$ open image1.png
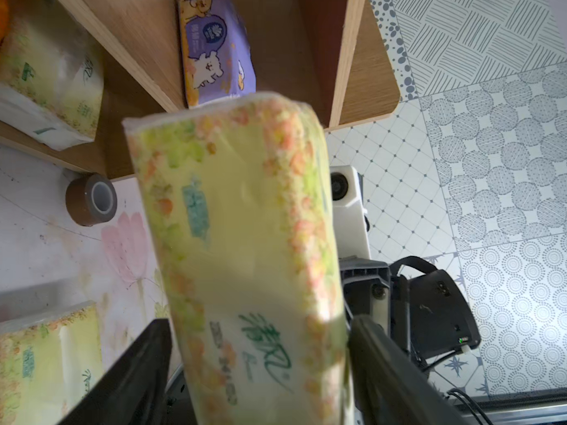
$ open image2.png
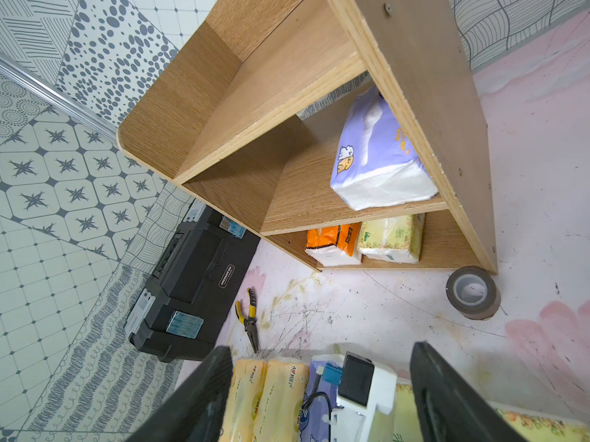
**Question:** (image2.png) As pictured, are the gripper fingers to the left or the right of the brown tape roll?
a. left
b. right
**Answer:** a

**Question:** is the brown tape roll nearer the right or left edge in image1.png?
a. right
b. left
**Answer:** b

